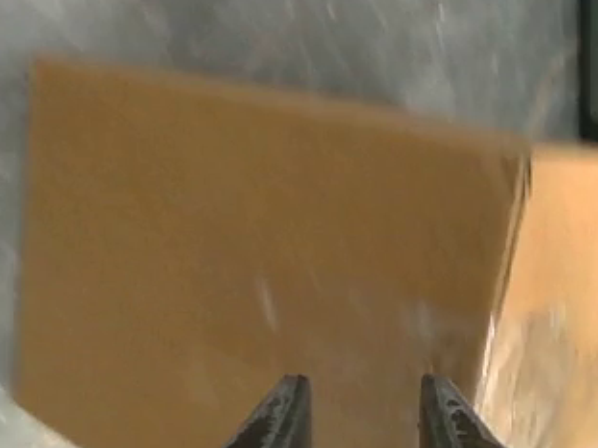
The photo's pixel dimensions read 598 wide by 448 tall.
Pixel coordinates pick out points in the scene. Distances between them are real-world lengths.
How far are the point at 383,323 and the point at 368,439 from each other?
25mm

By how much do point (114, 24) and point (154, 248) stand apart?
88 millimetres

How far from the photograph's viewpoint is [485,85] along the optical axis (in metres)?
0.44

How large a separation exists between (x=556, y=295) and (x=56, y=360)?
0.15m

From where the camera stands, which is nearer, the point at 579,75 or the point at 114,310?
the point at 114,310

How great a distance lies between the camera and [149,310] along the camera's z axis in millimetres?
218

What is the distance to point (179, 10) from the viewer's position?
0.932ft

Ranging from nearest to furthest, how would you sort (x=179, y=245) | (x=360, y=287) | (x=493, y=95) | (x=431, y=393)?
(x=431, y=393)
(x=360, y=287)
(x=179, y=245)
(x=493, y=95)

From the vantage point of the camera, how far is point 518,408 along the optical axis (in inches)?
6.71

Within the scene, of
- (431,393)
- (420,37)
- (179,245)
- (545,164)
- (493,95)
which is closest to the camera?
(431,393)

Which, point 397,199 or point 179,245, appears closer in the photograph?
point 397,199

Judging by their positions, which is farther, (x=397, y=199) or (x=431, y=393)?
(x=397, y=199)

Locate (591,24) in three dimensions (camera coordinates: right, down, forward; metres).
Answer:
(0.176, -0.120, 0.495)

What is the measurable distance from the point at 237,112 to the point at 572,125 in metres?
0.39

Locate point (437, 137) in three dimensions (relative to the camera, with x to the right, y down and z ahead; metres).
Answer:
(0.026, -0.016, 0.157)

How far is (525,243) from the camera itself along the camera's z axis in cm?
15.2

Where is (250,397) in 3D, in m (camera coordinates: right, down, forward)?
(-0.011, 0.041, 0.195)

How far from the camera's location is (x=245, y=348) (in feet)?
0.64

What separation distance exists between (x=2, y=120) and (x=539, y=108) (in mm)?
338

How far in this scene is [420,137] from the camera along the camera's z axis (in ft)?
0.52

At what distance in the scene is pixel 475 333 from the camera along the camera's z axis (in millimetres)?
153

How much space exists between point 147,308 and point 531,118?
0.34 meters

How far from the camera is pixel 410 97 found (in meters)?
0.39
